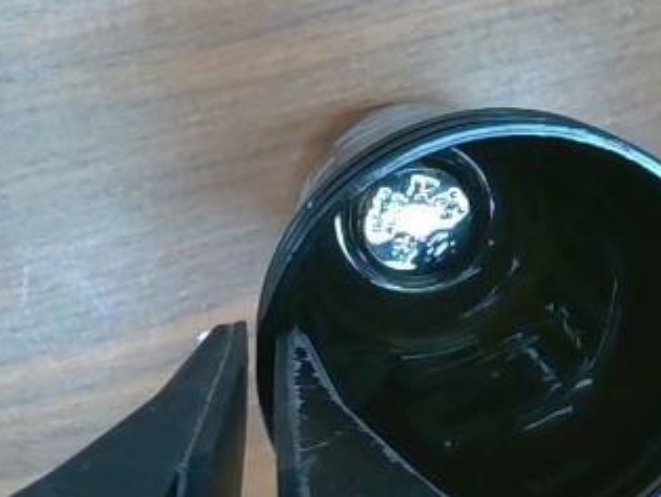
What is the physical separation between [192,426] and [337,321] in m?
0.10

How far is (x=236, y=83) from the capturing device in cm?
23.2

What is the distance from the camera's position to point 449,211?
205mm

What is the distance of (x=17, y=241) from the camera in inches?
9.45

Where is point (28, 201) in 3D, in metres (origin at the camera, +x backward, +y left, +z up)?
(-0.237, 0.088, 0.014)

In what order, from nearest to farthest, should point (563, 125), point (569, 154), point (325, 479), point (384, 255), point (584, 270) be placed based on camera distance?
point (325, 479), point (563, 125), point (569, 154), point (584, 270), point (384, 255)

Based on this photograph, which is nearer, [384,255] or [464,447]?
[464,447]

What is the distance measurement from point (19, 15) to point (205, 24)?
5.1 centimetres

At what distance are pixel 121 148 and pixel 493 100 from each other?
110 millimetres

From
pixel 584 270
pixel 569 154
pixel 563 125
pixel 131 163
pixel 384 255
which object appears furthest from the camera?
pixel 131 163

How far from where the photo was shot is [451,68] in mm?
237

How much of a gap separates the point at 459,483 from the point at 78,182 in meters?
0.14

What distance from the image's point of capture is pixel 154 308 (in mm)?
251

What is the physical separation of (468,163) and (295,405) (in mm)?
110

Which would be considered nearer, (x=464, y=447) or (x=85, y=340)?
(x=464, y=447)

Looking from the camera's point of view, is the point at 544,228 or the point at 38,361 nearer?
the point at 544,228

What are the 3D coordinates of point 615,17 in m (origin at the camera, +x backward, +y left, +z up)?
(-0.238, -0.083, 0.067)

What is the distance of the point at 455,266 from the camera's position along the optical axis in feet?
0.68

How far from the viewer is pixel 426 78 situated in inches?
9.35

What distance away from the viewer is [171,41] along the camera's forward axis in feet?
0.74

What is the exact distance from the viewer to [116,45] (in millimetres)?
225

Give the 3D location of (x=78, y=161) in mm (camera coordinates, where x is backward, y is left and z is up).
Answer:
(-235, 73, 25)

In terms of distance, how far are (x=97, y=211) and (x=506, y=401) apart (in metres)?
0.13
